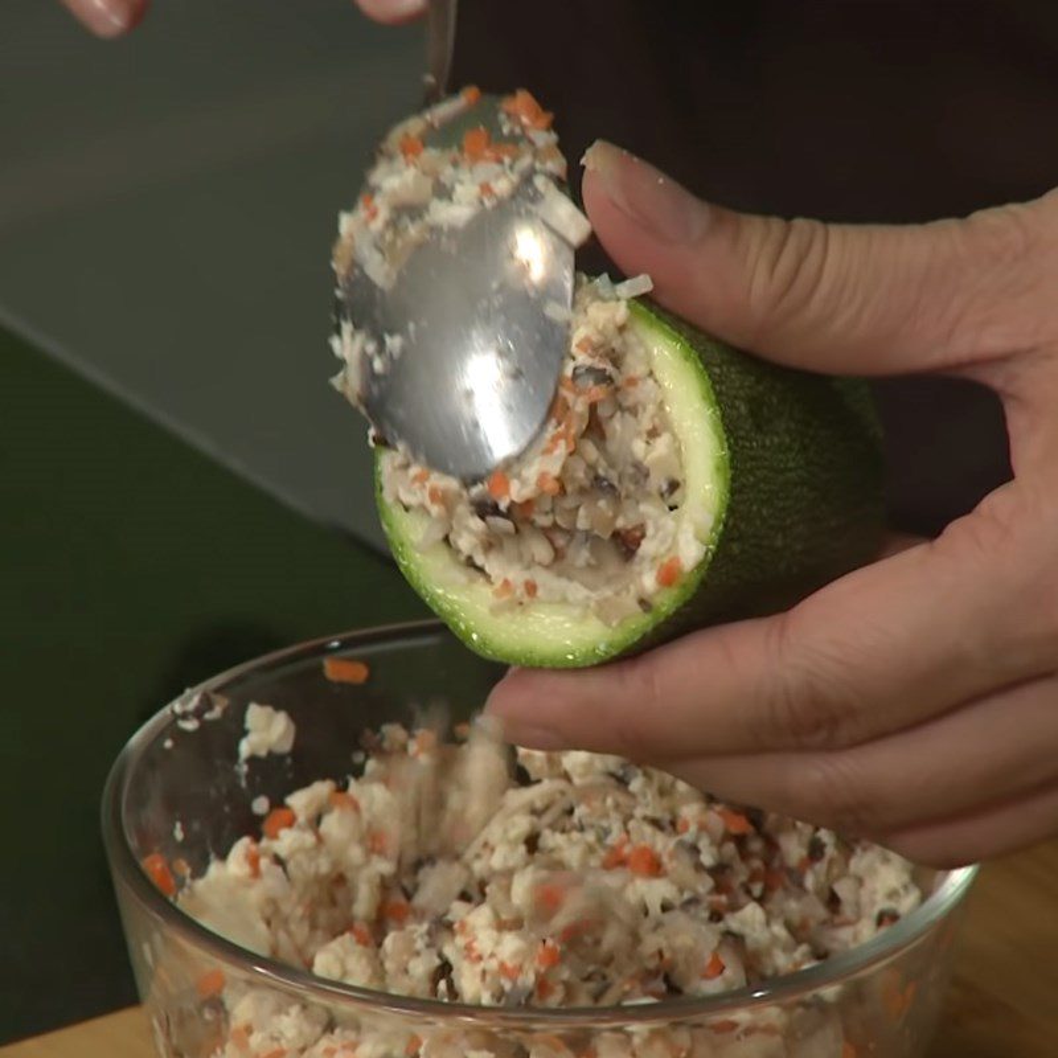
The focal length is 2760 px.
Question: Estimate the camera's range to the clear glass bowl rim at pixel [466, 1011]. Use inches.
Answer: About 16.3 inches

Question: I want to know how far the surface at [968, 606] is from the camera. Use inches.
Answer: About 17.2 inches

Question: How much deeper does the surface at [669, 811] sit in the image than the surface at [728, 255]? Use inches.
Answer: About 3.3 inches

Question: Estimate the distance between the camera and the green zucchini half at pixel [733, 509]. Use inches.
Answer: About 17.1 inches

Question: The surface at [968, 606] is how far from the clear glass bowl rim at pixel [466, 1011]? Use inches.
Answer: About 4.0 inches

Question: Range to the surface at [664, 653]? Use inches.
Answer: About 17.7 inches

